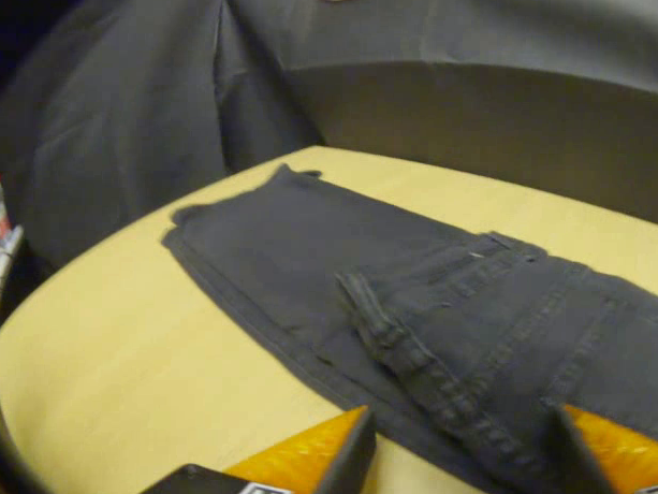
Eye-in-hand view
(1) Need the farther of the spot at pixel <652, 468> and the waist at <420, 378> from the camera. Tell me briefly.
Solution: The waist at <420, 378> is further.
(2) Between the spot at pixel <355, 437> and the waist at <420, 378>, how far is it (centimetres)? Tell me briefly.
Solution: Roughly 6.4 centimeters in a straight line.
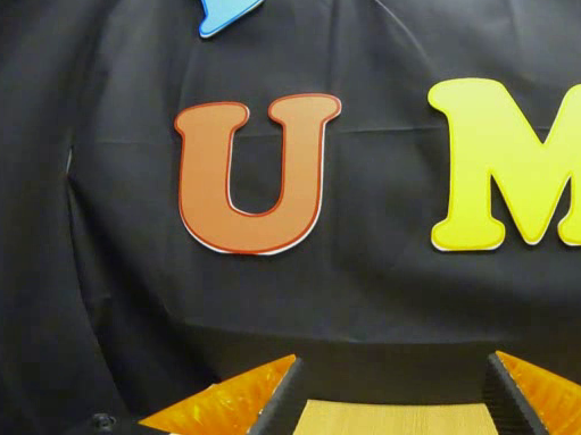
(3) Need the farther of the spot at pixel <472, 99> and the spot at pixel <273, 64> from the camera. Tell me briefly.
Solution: The spot at pixel <273, 64> is further.
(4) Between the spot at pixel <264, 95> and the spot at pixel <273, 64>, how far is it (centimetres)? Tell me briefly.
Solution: Roughly 5.2 centimeters in a straight line.
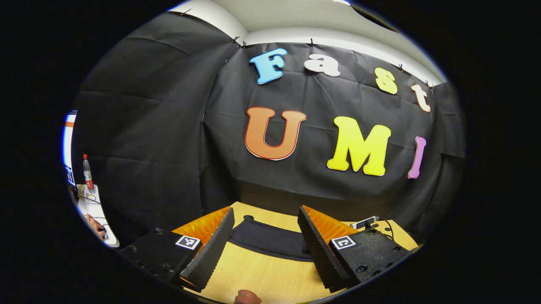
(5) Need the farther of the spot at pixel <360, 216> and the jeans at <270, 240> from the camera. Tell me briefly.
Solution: The spot at pixel <360, 216> is further.
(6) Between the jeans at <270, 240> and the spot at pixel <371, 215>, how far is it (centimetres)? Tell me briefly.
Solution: Roughly 59.2 centimeters in a straight line.
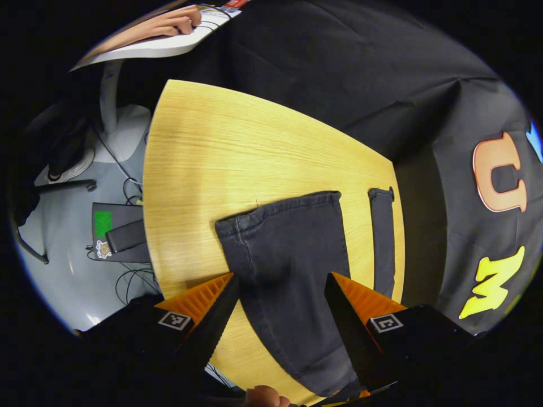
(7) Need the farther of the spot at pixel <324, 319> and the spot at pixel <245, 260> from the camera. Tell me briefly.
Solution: The spot at pixel <324, 319> is further.
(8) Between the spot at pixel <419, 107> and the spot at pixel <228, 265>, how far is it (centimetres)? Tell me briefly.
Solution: Roughly 79.2 centimeters in a straight line.
